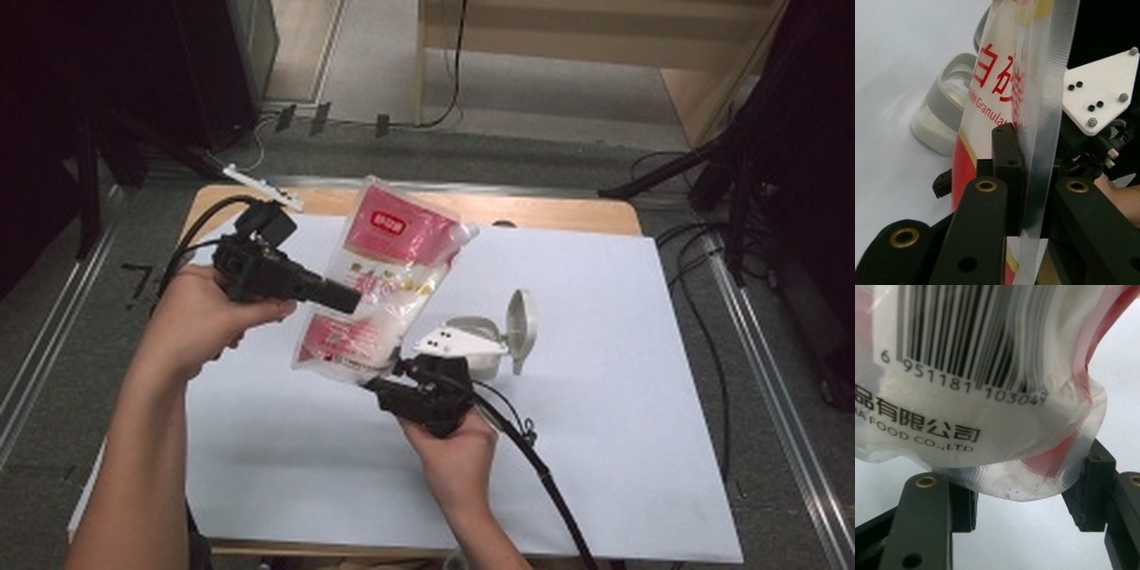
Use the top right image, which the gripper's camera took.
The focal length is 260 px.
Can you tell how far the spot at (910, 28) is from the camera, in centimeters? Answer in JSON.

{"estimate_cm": 37.9}

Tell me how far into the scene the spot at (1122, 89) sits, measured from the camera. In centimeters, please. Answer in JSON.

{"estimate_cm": 17.2}

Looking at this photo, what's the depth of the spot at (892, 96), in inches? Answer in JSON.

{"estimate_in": 12.7}

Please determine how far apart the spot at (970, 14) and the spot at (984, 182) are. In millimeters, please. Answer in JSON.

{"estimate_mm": 458}

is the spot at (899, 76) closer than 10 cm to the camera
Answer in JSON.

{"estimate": false}

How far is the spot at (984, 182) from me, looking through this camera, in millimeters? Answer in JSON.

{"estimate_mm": 77}

